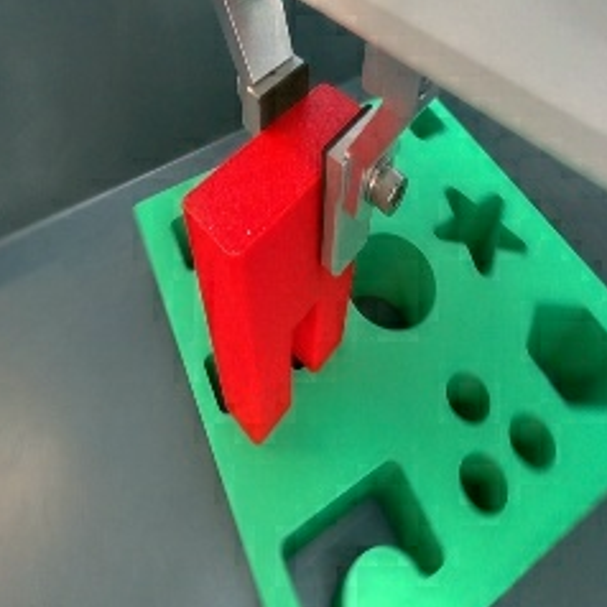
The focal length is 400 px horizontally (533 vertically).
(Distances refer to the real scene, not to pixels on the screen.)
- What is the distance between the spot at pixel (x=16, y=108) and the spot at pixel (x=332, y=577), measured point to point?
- approx 0.296 metres
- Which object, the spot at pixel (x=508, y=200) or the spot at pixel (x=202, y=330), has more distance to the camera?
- Probably the spot at pixel (x=508, y=200).
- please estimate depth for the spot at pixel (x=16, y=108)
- The spot at pixel (x=16, y=108) sits about 0.257 metres away.
